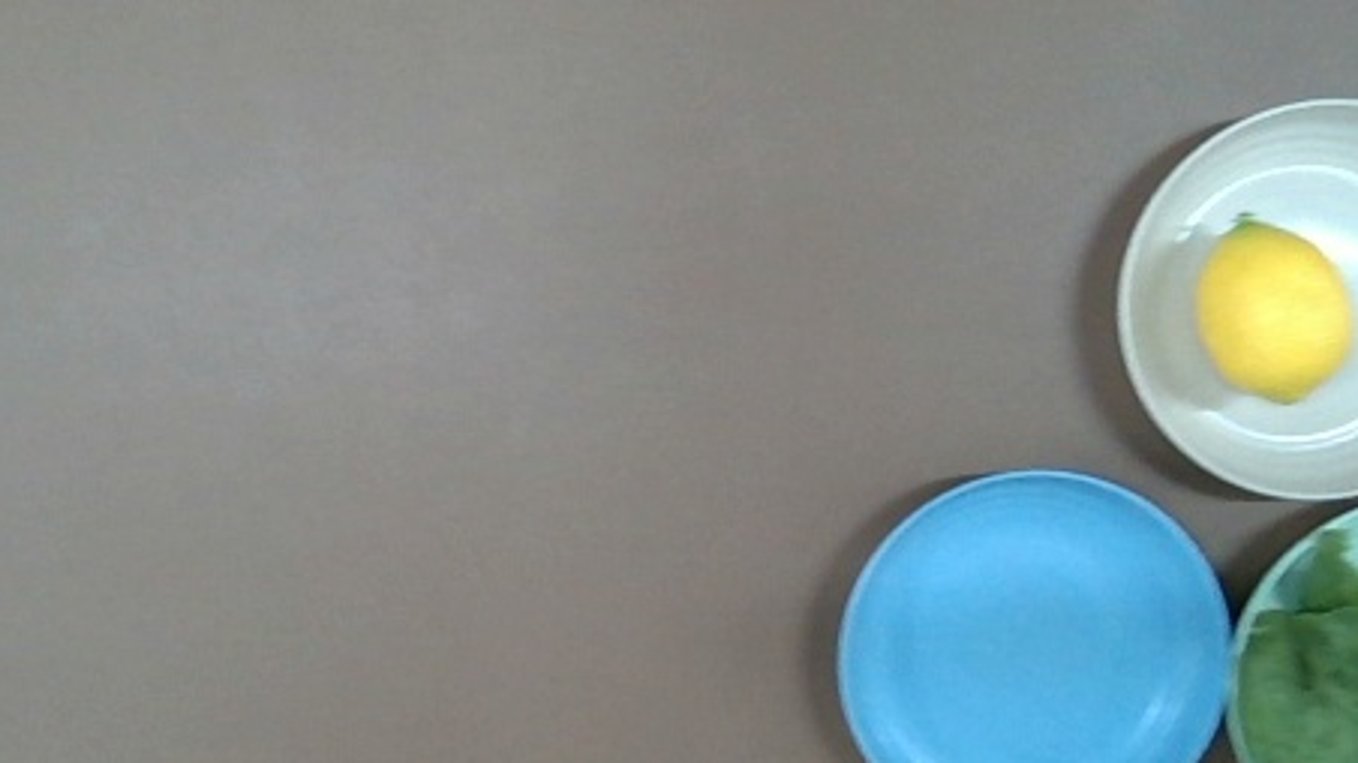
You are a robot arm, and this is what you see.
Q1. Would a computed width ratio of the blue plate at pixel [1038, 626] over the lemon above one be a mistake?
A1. no

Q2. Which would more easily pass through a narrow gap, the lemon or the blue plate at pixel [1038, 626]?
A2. the lemon

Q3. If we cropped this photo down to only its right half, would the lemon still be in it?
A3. yes

